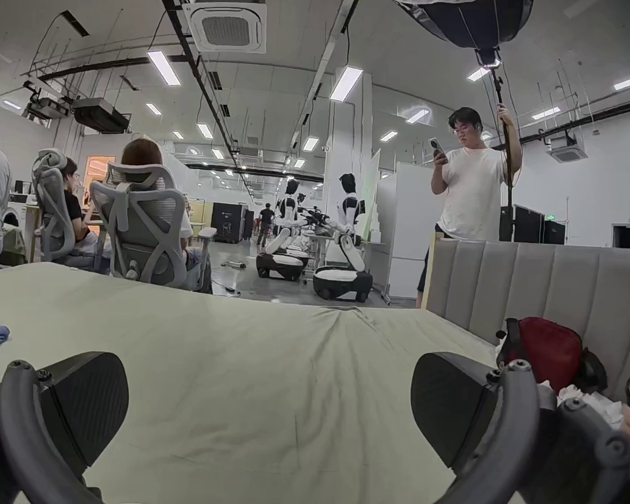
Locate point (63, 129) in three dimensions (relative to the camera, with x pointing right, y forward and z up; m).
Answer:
(-6.911, 4.036, 3.349)

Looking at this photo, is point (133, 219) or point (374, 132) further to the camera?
point (374, 132)

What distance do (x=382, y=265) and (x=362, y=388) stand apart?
118.89 inches

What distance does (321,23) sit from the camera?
3.677 metres

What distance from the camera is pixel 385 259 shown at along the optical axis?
3.341 m

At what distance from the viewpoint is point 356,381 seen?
1.726 feet

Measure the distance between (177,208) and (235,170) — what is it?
23.788 feet

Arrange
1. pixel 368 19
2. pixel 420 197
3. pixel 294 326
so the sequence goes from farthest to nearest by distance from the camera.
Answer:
1. pixel 368 19
2. pixel 420 197
3. pixel 294 326

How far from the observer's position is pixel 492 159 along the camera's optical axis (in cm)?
128.5

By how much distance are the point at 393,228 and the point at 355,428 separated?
9.845 feet

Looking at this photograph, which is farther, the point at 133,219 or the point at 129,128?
the point at 129,128

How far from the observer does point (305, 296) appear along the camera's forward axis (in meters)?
3.082

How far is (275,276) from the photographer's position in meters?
3.807

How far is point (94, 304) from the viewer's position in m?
0.597

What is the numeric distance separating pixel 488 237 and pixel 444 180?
474 millimetres

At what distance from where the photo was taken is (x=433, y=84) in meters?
5.475

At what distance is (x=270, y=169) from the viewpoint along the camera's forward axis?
8.062 meters

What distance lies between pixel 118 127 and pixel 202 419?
7873 mm

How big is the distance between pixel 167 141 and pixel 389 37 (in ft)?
23.125

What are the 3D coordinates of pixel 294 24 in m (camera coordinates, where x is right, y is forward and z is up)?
(-0.197, 3.746, 4.563)

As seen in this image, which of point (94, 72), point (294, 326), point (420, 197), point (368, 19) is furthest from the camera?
point (94, 72)

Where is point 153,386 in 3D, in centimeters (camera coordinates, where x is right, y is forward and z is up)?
(-28.1, 36.0, -25.7)

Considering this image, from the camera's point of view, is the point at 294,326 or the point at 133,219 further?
the point at 133,219
